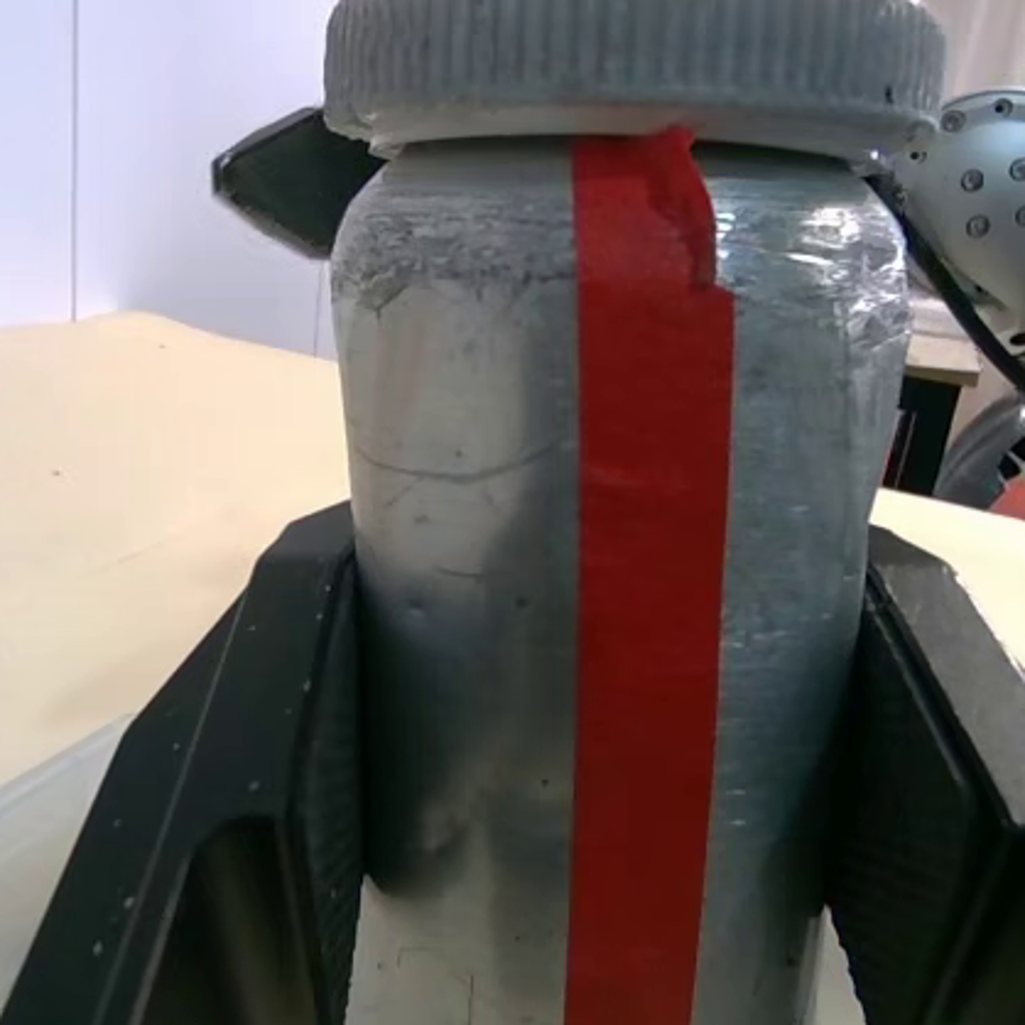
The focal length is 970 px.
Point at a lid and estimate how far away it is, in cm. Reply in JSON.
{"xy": [633, 45], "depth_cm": 6.1}
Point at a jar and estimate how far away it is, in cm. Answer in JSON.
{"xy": [464, 562], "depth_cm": 6.7}
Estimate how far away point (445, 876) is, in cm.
7.3
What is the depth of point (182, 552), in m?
0.418
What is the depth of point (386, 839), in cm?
7.6
